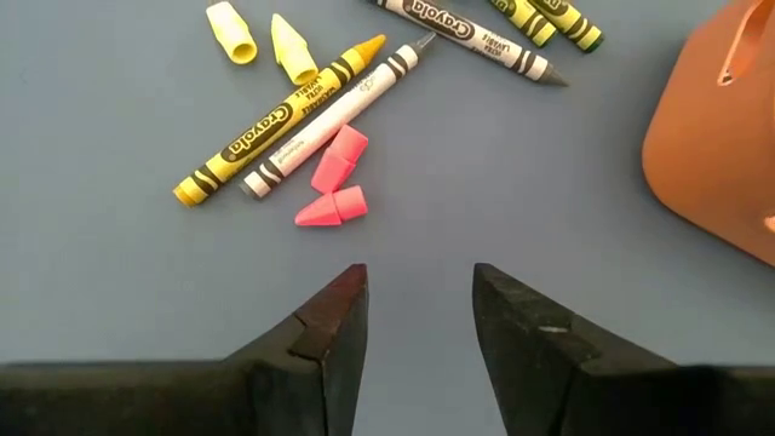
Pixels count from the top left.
Up or down in image to aim the gripper at the yellow paper-wrapped crayon at column 537, row 26 = up
planar fingertip move to the white crayon at column 279, row 165 (centimetres; positive means right and down) = -4.8, -2.5
the yellow paper-wrapped crayon at column 537, row 26 left/right of gripper = right
